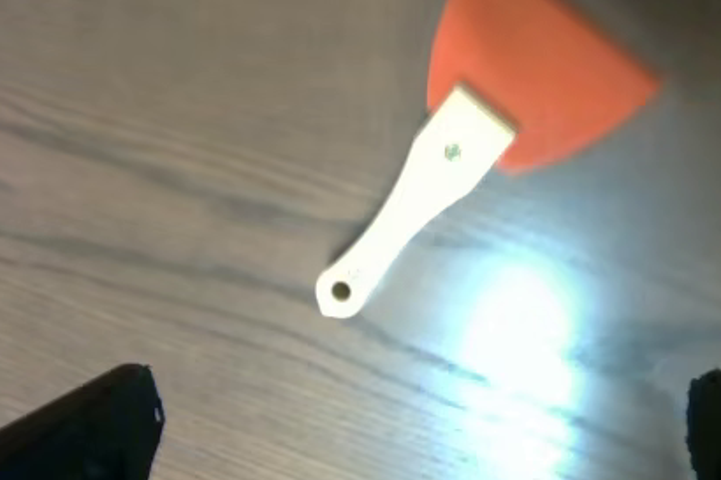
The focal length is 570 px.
To get the tool pointing straight at the orange scraper seen at (538, 85), which way do I go and by how much in cm? Answer in a sentence.
Lining up the fingers on the orange scraper seen at (538, 85) means moving them 4.9 centimetres right and 0.8 centimetres up.
What is the remaining forward travel for the fingers to reach the orange scraper seen at (538, 85) in cm? Answer in a sentence.
Projected onto the approach axis, the distance from the fingertips to the orange scraper seen at (538, 85) comes to 17.1 centimetres.
